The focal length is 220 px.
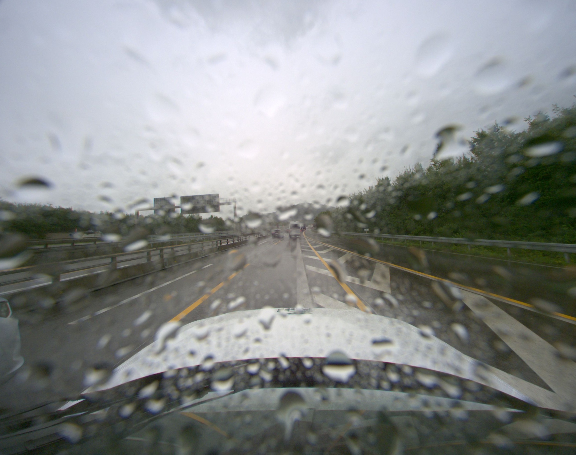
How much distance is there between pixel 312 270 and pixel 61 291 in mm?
6491

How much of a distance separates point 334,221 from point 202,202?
110 ft

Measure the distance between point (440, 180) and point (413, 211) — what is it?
430 cm

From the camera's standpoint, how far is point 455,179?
1563 centimetres

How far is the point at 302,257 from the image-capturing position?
1112 centimetres

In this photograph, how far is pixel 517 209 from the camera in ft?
41.4

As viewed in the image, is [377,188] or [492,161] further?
[377,188]

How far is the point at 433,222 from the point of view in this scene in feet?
63.0

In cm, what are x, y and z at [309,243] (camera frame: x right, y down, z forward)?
(172, 170, 2148)

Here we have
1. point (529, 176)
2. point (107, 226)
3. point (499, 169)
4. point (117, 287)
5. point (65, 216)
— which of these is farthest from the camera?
point (107, 226)

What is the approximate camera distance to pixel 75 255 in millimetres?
12619

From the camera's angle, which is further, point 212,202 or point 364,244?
point 212,202

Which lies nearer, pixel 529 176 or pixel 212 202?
pixel 529 176

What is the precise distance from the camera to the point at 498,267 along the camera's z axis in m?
10.6

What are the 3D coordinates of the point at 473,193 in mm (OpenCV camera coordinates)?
(13004, -2284, 15427)

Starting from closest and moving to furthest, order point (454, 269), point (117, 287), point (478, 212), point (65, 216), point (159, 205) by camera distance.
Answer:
point (117, 287), point (478, 212), point (454, 269), point (65, 216), point (159, 205)

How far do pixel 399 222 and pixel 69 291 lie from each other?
87.5 feet

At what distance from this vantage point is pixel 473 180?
15.1 meters

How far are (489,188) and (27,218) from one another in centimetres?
5420

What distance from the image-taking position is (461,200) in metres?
17.0

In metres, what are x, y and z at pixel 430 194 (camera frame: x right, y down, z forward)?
(13.01, -2.94, 20.26)

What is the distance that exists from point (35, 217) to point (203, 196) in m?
26.1

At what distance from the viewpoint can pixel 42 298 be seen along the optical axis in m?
4.50
